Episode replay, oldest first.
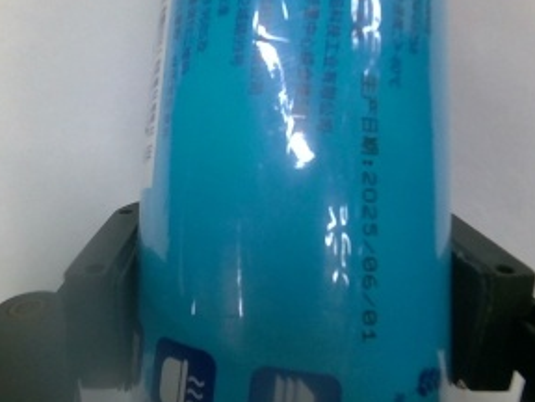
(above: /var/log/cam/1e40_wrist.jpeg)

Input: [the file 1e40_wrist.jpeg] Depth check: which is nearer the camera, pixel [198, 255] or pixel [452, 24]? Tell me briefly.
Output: Pixel [198, 255] is closer to the camera.
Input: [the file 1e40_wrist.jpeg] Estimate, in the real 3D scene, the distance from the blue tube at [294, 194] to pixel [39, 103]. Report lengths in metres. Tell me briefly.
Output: 0.104 m
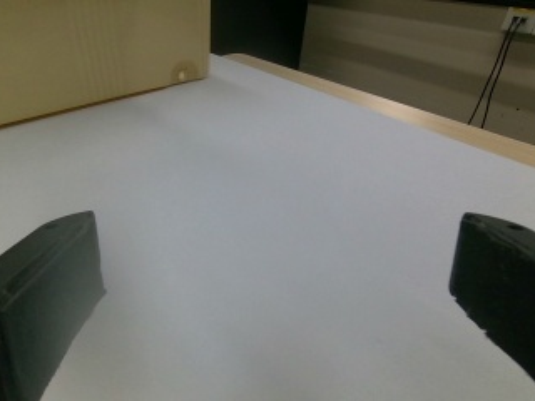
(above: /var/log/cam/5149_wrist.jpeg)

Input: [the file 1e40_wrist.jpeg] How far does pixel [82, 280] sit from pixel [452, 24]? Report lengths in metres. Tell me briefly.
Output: approx 0.131 m
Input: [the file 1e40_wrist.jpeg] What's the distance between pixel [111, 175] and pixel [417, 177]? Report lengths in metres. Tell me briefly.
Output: About 0.093 m apart.
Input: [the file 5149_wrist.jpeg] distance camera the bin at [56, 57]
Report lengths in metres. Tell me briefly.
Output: I'd say 0.384 m.
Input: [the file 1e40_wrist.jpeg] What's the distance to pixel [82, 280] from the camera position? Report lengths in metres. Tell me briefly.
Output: 0.066 m or so.
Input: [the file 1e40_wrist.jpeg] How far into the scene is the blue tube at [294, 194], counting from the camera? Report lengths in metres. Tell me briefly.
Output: Roughly 0.059 m from the viewpoint.
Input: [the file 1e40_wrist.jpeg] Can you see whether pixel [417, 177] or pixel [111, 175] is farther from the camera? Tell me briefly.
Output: Pixel [111, 175] is further away.
